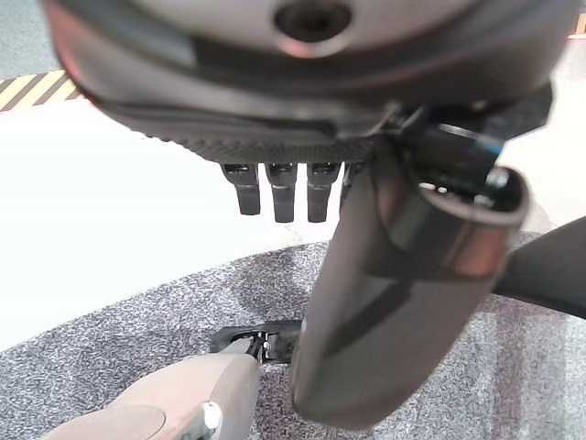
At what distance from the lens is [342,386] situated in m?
0.07

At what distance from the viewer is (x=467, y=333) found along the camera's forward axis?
0.55 metres

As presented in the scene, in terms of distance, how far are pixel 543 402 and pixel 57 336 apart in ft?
2.90

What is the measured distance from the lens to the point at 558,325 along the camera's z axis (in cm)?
57.9

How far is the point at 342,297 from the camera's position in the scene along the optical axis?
6.4cm

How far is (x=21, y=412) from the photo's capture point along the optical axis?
397 mm

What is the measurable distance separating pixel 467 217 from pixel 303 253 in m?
0.47

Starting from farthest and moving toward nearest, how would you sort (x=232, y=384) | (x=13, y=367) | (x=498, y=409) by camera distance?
(x=498, y=409) → (x=13, y=367) → (x=232, y=384)

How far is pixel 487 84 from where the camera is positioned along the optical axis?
4.9 cm

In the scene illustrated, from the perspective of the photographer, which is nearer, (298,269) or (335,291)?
(335,291)

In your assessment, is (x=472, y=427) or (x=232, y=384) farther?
(x=472, y=427)

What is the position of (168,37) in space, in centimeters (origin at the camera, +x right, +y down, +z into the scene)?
(-2.3, -3.2, 4.5)

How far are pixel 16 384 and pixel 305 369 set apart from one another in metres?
0.58

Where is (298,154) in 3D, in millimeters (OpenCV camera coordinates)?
(-2, -23, 81)

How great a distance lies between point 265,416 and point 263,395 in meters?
0.03

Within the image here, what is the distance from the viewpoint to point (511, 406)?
0.53 metres

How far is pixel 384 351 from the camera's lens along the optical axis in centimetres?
6.5

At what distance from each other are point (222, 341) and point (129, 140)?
410 mm

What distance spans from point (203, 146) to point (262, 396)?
484 mm

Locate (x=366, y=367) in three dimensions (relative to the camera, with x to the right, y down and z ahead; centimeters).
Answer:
(1.5, 3.3, 6.8)

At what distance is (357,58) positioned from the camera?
4.9cm

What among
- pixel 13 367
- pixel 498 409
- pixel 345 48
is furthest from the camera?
pixel 498 409
